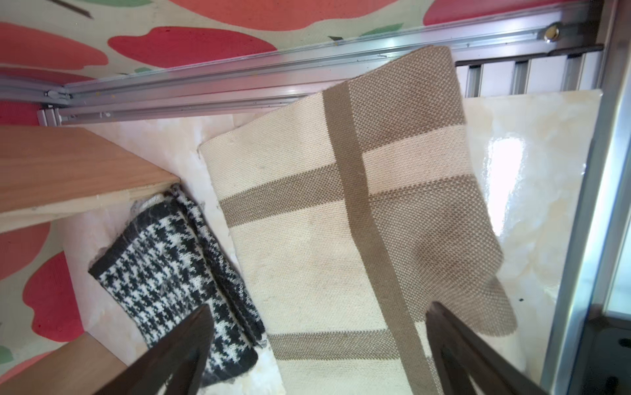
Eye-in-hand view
<question>Would the tool's pointing direction hit within 2 cm of the beige striped scarf at (307, 256)? True or false?</question>
<answer>False</answer>
<question>What's the along-axis gap between the gripper tips and the houndstooth scarf at (164, 266)? Use cm.</question>
<answer>13.0 cm ahead.</answer>
<question>Along the line the hand is pointing, how far ahead of the fingertips does the beige striped scarf at (307, 256) lie? Use cm.</question>
<answer>About 10.1 cm along the axis.</answer>
<question>In this wrist-cam shot, is the houndstooth scarf at (164, 266) right of the fingers? True or false?</question>
<answer>False</answer>
